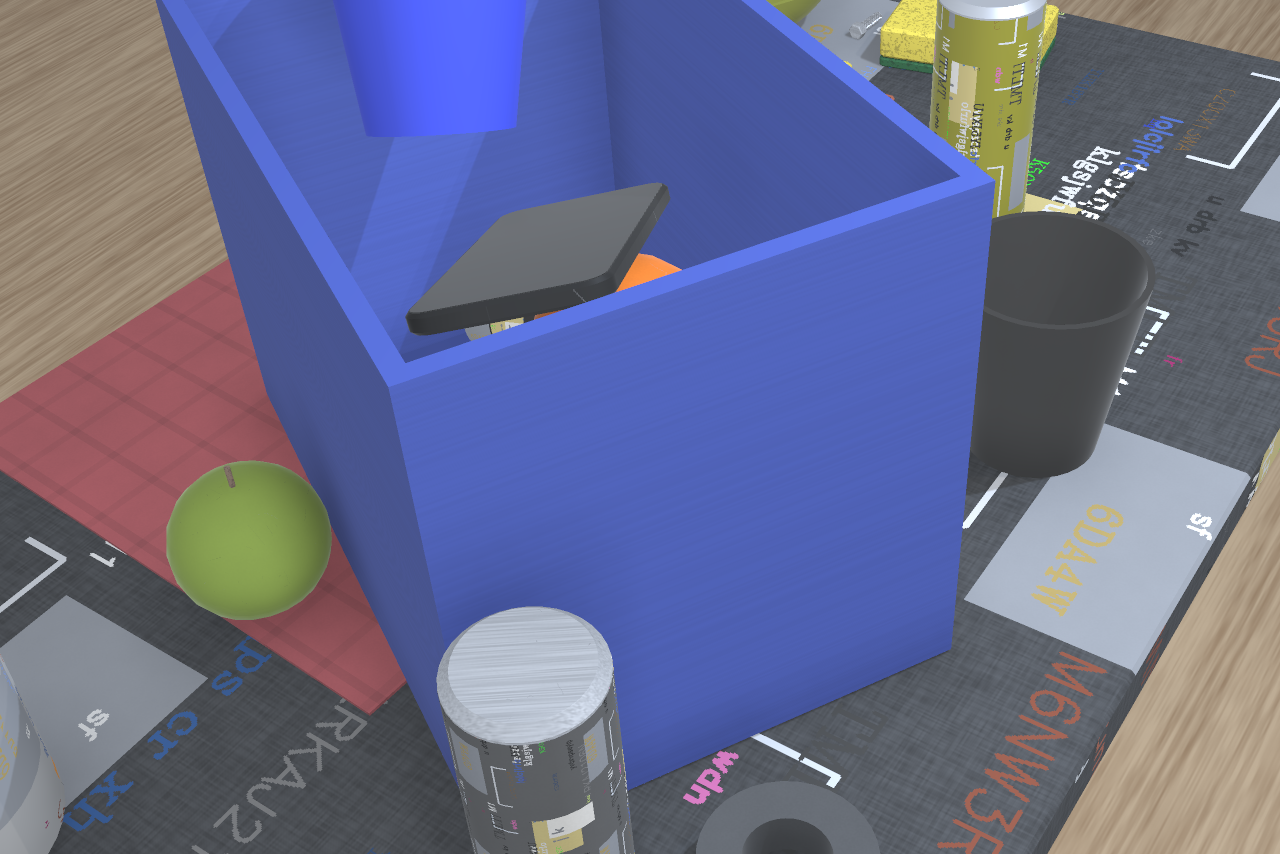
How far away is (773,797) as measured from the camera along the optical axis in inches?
22.53

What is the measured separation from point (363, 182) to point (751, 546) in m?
0.296

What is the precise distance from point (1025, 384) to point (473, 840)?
30.7 centimetres

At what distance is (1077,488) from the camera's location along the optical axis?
70.8cm

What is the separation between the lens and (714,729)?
0.602m

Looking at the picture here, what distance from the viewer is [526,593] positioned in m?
0.513

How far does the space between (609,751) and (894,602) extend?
0.536 feet

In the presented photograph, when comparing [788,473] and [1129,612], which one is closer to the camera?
[788,473]

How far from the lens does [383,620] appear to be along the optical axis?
651 mm

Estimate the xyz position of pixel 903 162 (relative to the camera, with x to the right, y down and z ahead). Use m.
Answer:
(0.087, -0.088, 0.531)

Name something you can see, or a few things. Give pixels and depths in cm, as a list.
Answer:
- cup [1049,366]: 66.1 cm
- bolt [863,26]: 102.9 cm

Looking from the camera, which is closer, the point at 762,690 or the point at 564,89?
the point at 762,690

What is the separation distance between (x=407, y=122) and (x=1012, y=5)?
1.042 ft

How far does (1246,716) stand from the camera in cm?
141.4

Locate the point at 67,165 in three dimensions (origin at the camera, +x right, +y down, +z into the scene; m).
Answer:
(-0.812, -0.371, 2.268)

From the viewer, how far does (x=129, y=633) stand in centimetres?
67.9

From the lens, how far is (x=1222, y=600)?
151.8 centimetres

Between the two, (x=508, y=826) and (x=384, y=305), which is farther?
(x=384, y=305)
